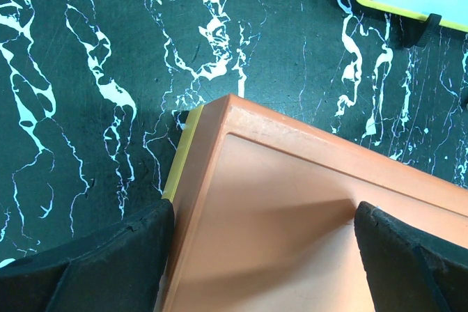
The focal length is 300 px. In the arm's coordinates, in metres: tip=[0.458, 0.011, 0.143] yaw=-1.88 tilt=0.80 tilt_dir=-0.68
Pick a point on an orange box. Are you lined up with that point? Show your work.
Orange box: pixel (272, 180)
Where the gripper would land if lowered straight down: (263, 205)
Offset right in the picture ≈ -0.002 m
Offset up in the picture ≈ 0.015 m
Picture right, in the arm's axes = (cos(yaw), sin(yaw)) = (cos(-1.88), sin(-1.88)) = (-0.304, -0.953)
Picture up, in the arm's axes = (-sin(yaw), cos(yaw)) = (0.953, -0.304)
Move = offset right · picture right + offset up · picture up = -0.002 · (-0.304, -0.953) + 0.015 · (0.953, -0.304) = (0.015, -0.003) m
Target = tip + move = (0.458, 0.011) + (0.015, -0.003) = (0.473, 0.008) m
Distance to move = √(0.015² + (-0.003)²) = 0.015 m
Lined up (within 0.02 m)? 0.015 < 0.02, so yes
